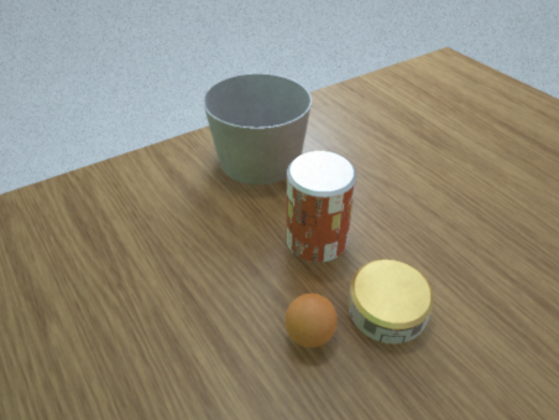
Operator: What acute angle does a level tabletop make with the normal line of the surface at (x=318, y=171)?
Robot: 90°.
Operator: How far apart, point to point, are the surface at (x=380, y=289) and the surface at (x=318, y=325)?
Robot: 8.0 cm.
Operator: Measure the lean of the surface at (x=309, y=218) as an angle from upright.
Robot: 0°.
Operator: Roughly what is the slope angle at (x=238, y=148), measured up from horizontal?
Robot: 83°.
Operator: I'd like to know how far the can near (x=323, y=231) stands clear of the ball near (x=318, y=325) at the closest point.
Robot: 6.4 cm.
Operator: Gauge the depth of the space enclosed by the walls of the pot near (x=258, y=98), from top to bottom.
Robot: 9.9 cm.
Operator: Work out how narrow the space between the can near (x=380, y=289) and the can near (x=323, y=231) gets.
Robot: 4.1 cm.
